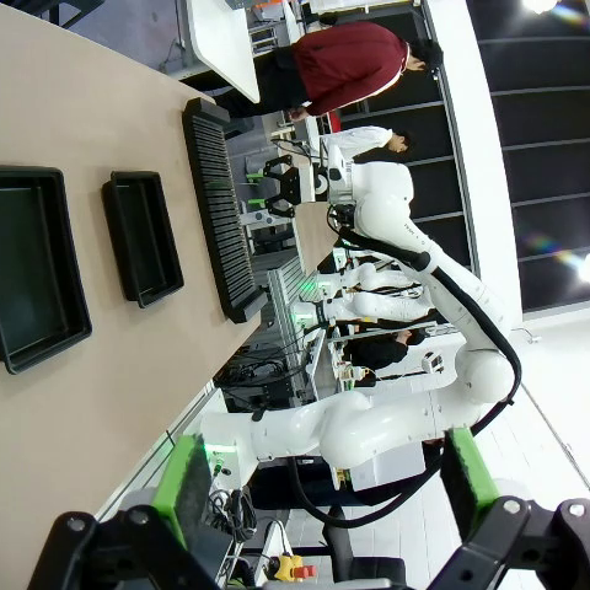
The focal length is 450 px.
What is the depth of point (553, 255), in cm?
491.4
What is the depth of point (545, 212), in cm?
479.8
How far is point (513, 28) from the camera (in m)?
4.275
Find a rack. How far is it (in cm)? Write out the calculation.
Position in the image: (221, 209)
Opposite edges: (201, 101), (245, 321)
Size in the image = sqrt((245 - 201)^2 + (321 - 101)^2) = 224 px
Physical size ≈ 49.3 cm
Distance = focal length * physical size / size in the image = 450 * 49.3 / 224 = 99.0 cm
